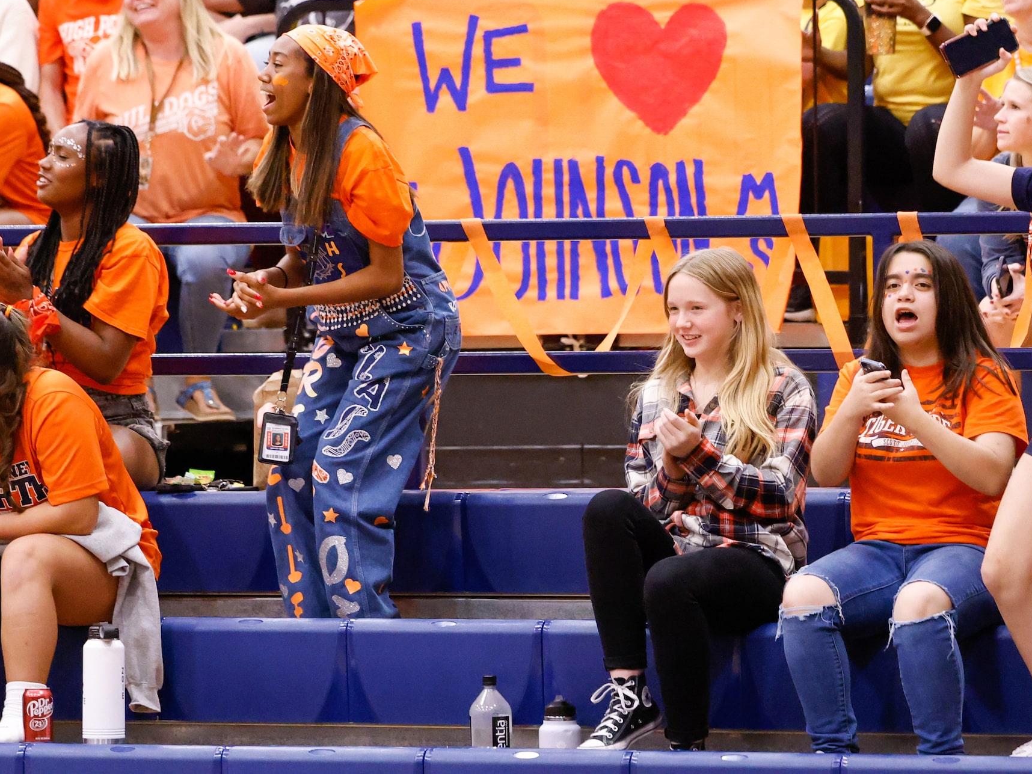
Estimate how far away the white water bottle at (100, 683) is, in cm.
977.3
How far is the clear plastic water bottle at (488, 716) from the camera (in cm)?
954.7
